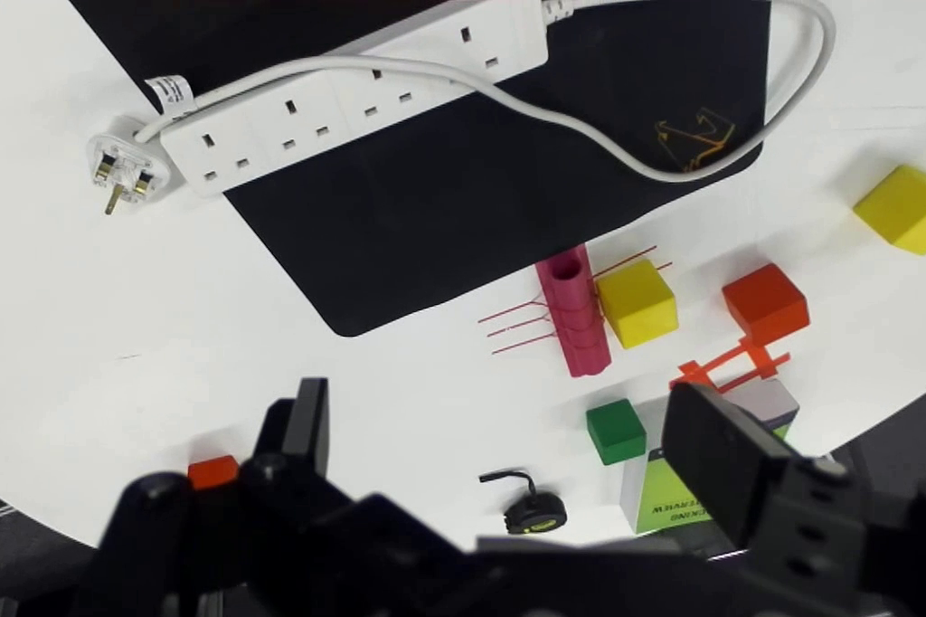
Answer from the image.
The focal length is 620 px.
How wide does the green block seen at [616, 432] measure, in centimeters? Approximately 5.8cm.
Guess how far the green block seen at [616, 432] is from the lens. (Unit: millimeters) About 699mm from the camera.
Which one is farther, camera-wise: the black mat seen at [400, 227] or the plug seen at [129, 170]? I'd go with the black mat.
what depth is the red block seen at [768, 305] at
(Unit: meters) 0.563m, roughly.
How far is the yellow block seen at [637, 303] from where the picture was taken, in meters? Approximately 0.525m.
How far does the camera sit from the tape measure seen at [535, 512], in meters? Close to 0.843m.
